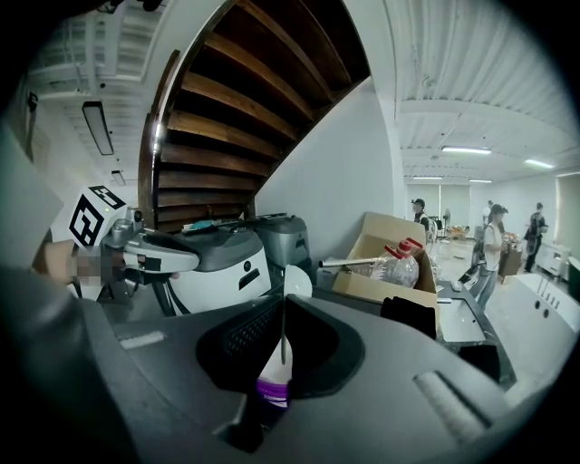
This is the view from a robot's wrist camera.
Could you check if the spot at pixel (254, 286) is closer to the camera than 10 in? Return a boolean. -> false
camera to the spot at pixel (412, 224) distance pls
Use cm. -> about 93.1 cm
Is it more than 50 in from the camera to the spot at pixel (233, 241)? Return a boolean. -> false
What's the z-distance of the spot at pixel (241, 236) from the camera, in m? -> about 0.629 m
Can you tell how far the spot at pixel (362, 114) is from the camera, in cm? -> about 99.2 cm
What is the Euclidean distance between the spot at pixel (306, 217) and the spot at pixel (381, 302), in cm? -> about 119.8 cm
